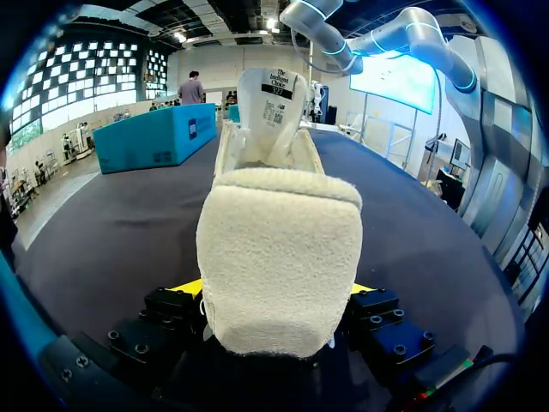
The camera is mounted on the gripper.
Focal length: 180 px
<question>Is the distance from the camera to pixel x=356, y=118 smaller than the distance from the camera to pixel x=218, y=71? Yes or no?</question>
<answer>Yes.</answer>
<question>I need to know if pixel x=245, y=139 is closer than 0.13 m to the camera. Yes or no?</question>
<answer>No.</answer>
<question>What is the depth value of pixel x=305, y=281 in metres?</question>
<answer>0.05 m.</answer>
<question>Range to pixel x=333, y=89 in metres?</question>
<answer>4.19 m.</answer>
